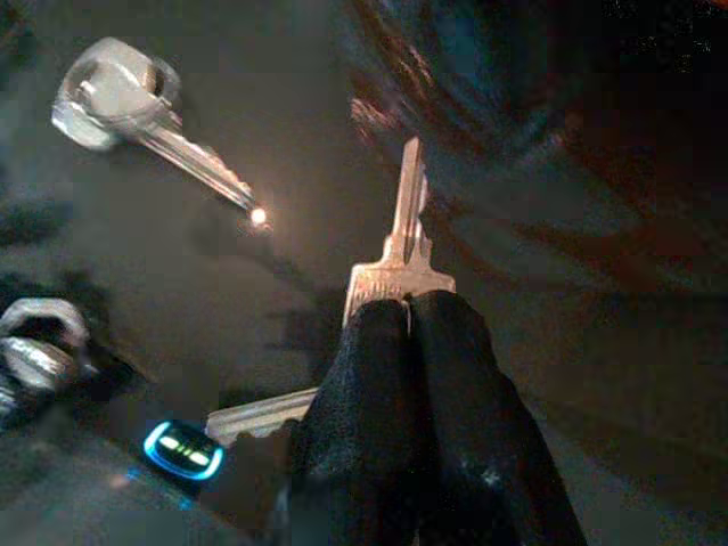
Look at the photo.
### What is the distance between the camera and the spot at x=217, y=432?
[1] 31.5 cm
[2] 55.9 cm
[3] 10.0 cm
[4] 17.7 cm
3

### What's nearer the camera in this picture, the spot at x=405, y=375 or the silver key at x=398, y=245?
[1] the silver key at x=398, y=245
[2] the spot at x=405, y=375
2

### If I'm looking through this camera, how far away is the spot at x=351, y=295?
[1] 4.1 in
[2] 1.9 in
1

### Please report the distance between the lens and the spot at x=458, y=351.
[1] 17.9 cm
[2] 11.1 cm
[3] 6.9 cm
3

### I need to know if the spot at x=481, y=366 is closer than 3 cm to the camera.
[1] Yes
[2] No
2

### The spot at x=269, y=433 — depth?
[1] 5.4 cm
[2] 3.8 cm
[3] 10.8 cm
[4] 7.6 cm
3

